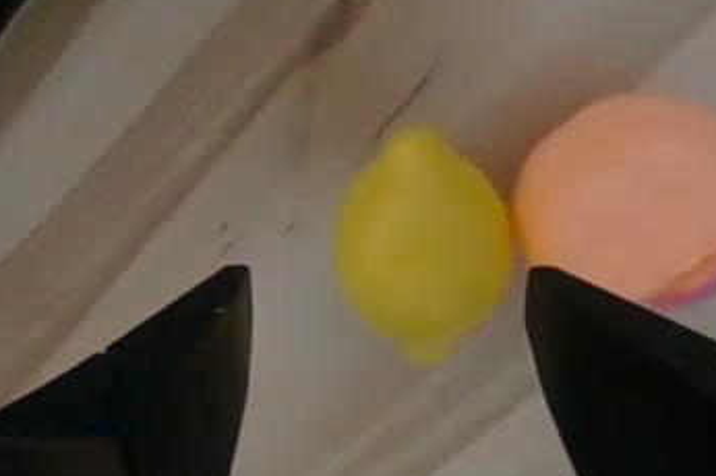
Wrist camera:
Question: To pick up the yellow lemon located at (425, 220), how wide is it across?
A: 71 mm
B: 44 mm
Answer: B

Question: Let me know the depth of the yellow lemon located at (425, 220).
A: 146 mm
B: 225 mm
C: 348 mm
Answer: A

